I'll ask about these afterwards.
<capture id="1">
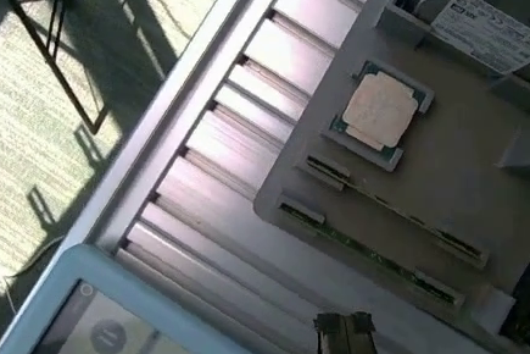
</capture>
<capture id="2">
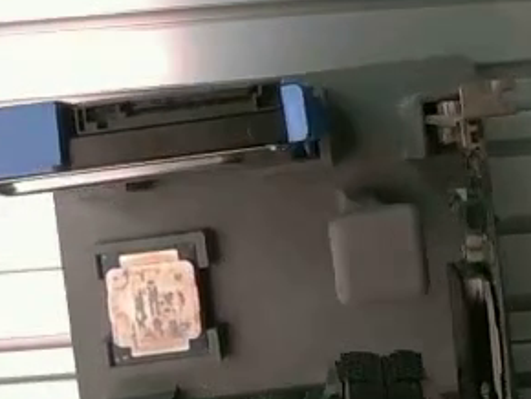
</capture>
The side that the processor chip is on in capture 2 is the left.
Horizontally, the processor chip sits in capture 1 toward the right.
